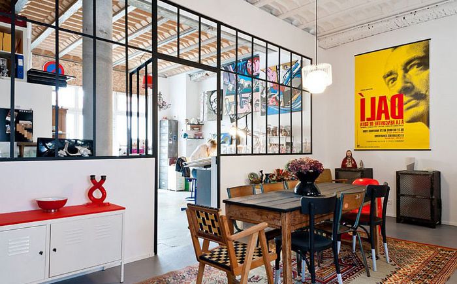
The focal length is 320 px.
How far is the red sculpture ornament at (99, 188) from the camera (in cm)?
336.7
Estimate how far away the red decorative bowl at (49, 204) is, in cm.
292.6
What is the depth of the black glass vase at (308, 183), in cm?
360.2
